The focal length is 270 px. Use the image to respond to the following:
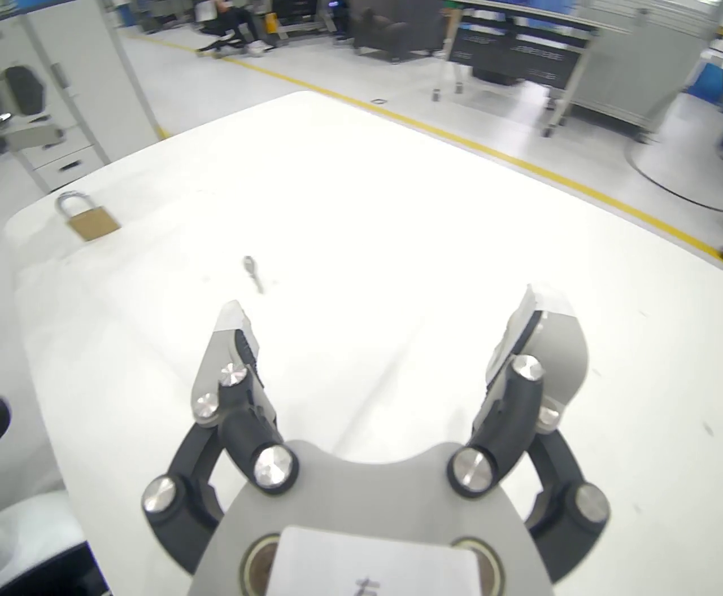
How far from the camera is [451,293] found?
0.887ft

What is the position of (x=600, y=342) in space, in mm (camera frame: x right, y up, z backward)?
(209, -54, -238)

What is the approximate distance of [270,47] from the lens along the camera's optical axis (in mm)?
3582

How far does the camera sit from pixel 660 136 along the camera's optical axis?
211.4cm

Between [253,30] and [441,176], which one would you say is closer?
[441,176]

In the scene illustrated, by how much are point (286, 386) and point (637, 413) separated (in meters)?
0.278

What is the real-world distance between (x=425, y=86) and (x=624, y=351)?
3.209m

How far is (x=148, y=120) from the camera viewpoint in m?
1.741

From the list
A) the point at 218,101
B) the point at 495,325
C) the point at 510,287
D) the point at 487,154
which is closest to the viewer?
the point at 495,325

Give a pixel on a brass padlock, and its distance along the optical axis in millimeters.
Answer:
(89, 218), 305 millimeters

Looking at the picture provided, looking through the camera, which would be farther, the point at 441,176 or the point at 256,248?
the point at 441,176

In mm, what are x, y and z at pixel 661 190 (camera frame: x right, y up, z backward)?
(1845, 583, -1595)

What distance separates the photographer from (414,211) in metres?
0.348

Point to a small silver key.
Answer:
[252,272]

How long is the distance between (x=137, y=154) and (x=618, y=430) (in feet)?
2.422

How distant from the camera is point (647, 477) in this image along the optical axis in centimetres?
17.4

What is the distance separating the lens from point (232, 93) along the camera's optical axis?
2.586 metres

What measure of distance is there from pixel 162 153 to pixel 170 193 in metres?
0.141

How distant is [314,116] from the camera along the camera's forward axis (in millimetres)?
527
